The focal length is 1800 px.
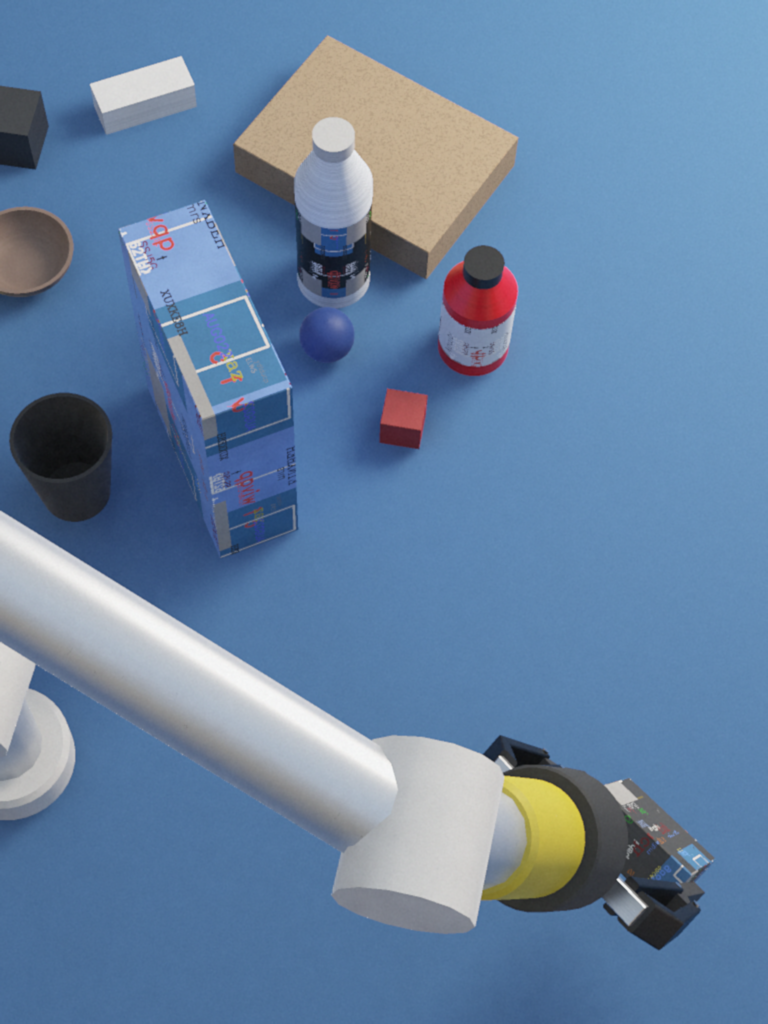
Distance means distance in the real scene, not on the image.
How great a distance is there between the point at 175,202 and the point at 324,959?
62.3cm

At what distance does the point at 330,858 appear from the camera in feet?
4.026

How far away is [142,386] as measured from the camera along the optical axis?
1384 millimetres

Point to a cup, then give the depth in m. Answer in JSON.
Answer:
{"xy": [64, 452], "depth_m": 1.336}

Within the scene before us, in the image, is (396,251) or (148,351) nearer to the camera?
(148,351)

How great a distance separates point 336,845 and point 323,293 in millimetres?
665

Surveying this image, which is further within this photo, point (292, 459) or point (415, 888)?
point (292, 459)

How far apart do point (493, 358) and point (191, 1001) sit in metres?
0.526

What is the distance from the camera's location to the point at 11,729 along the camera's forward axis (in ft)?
3.604

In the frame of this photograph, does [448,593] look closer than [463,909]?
No

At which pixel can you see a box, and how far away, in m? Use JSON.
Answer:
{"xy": [213, 377], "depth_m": 1.143}

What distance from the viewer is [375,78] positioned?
1471 millimetres

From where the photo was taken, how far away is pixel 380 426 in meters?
1.343

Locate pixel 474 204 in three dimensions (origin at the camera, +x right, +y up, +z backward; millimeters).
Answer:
(73, 246, -1439)

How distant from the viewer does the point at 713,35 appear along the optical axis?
5.080ft

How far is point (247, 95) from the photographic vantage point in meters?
1.508

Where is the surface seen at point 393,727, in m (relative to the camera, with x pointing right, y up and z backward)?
(0.007, -0.152, -1.269)

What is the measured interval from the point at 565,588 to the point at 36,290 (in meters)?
0.467

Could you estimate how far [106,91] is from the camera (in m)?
1.471
